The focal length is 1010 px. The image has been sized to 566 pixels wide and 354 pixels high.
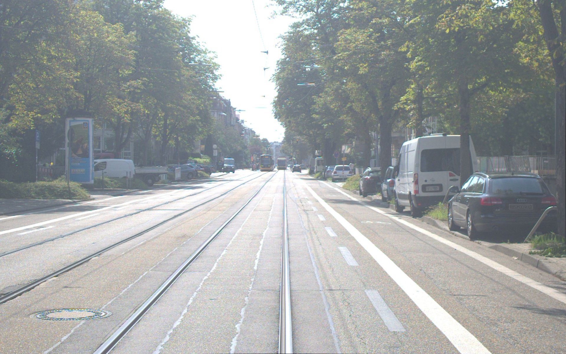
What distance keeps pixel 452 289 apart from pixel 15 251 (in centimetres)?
782

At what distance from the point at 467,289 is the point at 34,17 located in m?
30.6

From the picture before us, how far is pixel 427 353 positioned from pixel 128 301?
13.0 feet

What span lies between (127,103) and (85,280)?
1902 inches

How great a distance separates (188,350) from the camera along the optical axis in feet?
27.1

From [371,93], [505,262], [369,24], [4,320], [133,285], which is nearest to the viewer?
[4,320]

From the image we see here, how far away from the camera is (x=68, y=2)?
40.8 meters

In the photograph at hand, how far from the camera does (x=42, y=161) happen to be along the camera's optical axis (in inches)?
2501

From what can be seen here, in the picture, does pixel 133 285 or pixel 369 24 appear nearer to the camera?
pixel 133 285

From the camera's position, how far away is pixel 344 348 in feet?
27.6

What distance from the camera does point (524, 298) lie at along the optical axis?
11.9 m

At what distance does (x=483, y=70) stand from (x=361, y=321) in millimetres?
16747

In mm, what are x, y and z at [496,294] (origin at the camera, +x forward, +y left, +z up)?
(11953, -2545, -1420)

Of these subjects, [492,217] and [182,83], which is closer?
[492,217]

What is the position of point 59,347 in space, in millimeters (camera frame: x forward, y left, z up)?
(8195, 1802, -1399)

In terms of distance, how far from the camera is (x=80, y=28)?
41.4 metres

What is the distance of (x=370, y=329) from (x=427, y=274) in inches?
198

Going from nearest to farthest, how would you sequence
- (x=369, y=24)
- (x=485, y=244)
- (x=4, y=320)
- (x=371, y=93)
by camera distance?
(x=4, y=320) → (x=485, y=244) → (x=369, y=24) → (x=371, y=93)

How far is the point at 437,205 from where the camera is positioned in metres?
30.4

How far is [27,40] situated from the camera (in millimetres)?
40236

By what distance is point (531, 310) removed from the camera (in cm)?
1076

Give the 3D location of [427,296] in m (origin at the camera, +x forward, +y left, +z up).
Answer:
(11.71, -1.69, -1.41)

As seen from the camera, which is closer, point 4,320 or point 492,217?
point 4,320
